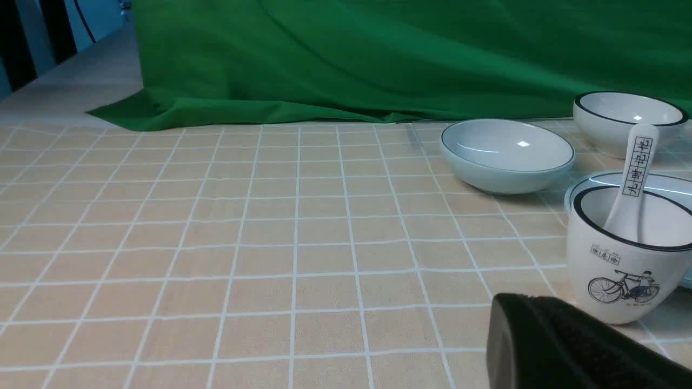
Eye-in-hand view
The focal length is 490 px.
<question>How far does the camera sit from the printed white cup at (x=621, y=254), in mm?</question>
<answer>Roughly 292 millimetres from the viewpoint.</answer>
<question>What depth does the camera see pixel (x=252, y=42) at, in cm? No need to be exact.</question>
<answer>Around 60 centimetres.</answer>
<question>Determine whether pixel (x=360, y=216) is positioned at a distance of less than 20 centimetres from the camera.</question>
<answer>No.</answer>
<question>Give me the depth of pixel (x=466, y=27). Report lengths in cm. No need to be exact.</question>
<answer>The depth is 61 centimetres.</answer>
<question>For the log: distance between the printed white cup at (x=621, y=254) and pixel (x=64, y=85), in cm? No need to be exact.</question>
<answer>I'd say 77 centimetres.</answer>
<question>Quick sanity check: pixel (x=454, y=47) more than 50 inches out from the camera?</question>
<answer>No.</answer>
